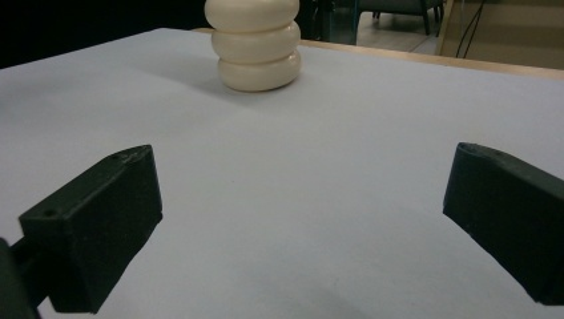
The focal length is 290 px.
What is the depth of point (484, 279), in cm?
13.7
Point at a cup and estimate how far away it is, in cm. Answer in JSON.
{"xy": [258, 44], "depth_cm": 29.9}
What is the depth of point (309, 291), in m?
0.139
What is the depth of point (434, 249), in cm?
15.2
